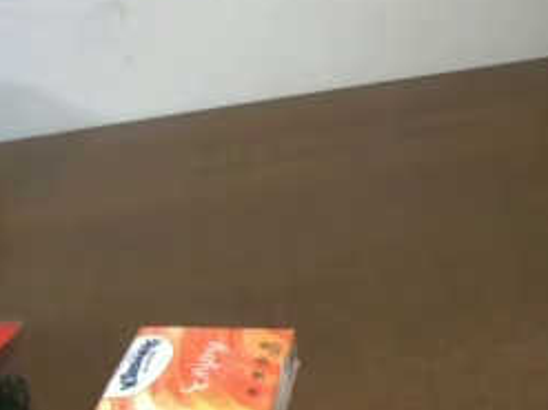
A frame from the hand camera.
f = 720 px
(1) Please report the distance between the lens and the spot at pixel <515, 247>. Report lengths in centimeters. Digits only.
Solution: 40.1
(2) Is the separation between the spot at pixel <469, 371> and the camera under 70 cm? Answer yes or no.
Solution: Yes
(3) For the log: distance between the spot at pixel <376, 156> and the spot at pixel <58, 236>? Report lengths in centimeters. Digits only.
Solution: 22.1
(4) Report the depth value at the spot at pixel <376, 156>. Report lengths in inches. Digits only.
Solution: 20.4
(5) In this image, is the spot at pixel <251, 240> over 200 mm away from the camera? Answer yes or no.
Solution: Yes
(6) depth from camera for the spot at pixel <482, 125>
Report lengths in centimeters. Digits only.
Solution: 53.4
